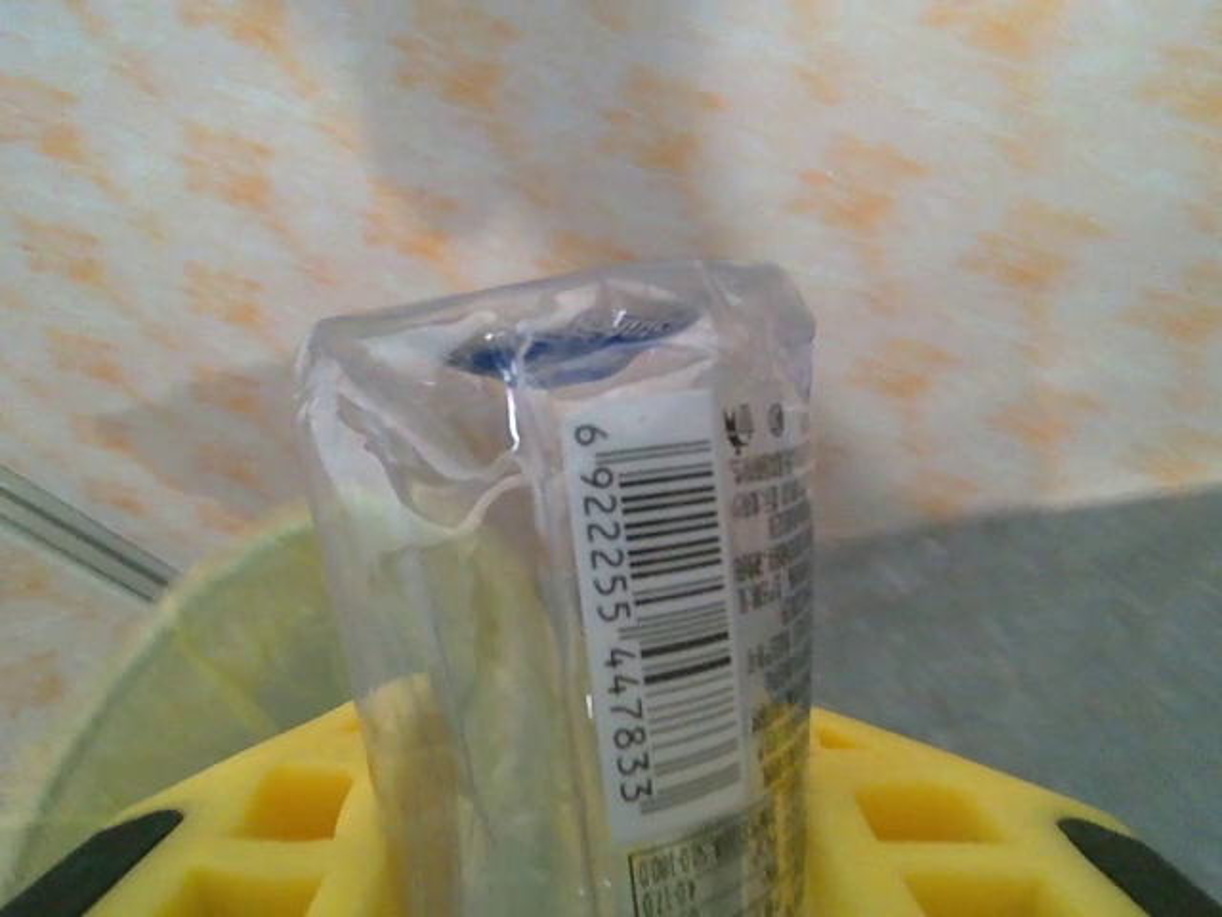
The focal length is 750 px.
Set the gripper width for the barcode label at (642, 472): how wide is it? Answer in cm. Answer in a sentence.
Width-wise, the barcode label at (642, 472) comes in at 1.3 cm.

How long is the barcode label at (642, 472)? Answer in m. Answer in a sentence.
At full length, the barcode label at (642, 472) measures close to 0.037 m.

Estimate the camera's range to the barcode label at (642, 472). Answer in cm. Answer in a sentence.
Along the camera's viewing axis, the barcode label at (642, 472) is 6.4 cm out.

